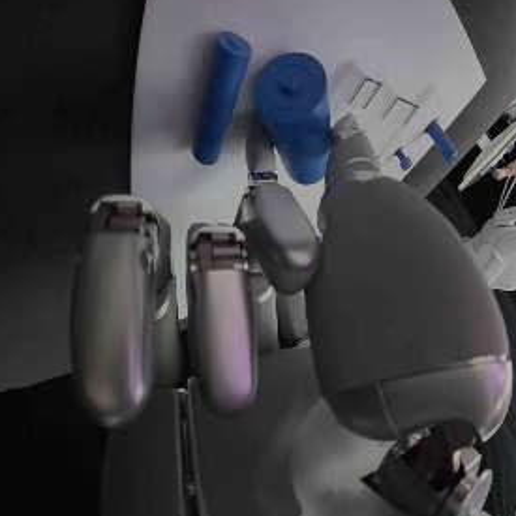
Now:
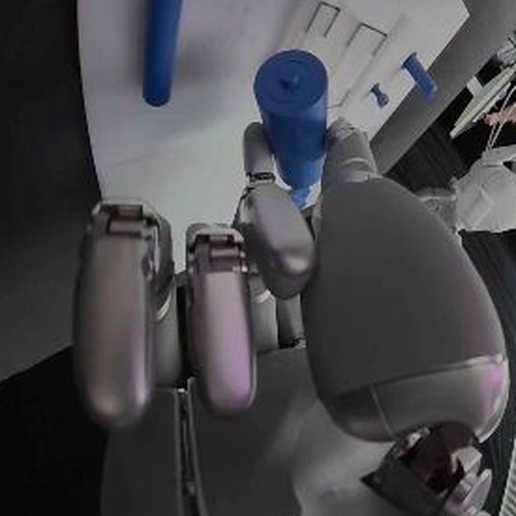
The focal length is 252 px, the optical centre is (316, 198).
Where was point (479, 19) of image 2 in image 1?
[494, 82]
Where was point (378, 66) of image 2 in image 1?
[404, 132]
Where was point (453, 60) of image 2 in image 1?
[468, 121]
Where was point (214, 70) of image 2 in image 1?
hidden
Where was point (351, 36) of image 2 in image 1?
[388, 109]
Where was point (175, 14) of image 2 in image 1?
[239, 82]
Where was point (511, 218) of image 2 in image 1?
out of view
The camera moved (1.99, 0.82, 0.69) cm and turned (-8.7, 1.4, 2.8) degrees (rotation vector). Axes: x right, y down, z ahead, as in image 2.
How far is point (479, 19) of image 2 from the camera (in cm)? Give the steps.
In image 1: (494, 82)
Lens distortion: too large to triangulate
Depth ~ 32.1 cm
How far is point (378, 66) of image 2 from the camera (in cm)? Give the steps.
In image 1: (404, 132)
Lens distortion: too large to triangulate
Depth ~ 23.3 cm
